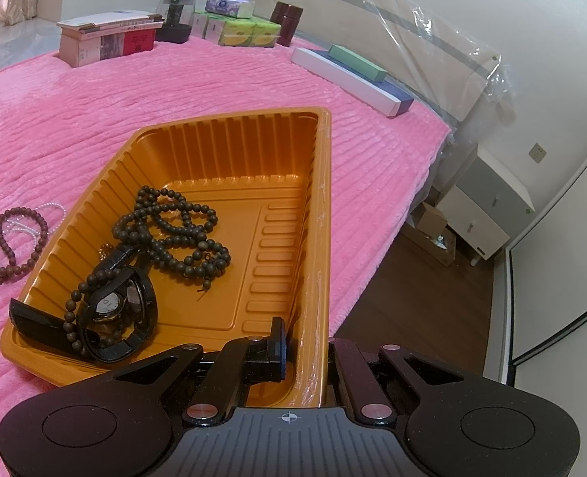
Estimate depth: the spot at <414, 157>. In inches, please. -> ~22.8 inches.
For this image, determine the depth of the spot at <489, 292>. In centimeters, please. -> ~128.0 centimeters.
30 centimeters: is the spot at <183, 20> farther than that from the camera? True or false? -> True.
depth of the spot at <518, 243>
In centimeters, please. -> ~136.5 centimeters.
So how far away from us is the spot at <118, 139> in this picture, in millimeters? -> ~319 millimeters.
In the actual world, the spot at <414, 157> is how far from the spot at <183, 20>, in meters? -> ~0.751 meters.
